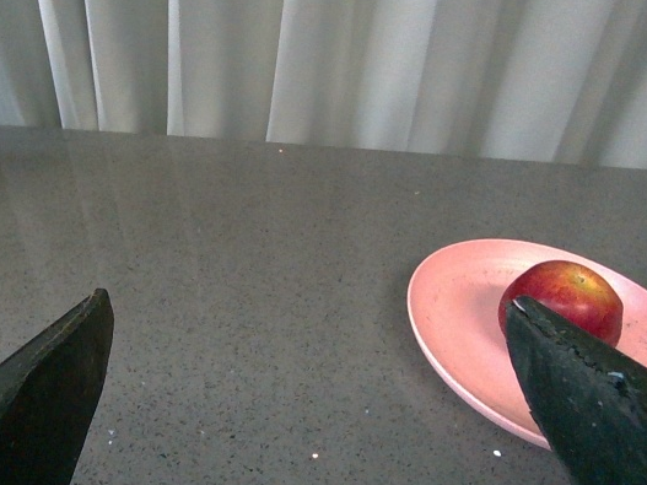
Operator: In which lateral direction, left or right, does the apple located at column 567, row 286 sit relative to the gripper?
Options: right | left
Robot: right
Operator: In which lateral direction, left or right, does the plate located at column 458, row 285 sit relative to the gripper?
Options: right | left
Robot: right
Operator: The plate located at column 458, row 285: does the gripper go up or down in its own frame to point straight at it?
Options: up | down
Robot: down
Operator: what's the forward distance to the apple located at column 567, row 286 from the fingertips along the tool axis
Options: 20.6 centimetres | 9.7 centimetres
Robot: 20.6 centimetres
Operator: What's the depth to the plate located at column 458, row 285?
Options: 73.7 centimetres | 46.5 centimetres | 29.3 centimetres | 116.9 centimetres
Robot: 46.5 centimetres
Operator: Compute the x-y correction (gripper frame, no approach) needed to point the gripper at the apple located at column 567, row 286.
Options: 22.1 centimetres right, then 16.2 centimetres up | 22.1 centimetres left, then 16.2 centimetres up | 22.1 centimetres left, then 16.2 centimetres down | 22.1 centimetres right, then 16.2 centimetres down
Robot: 22.1 centimetres right, then 16.2 centimetres down
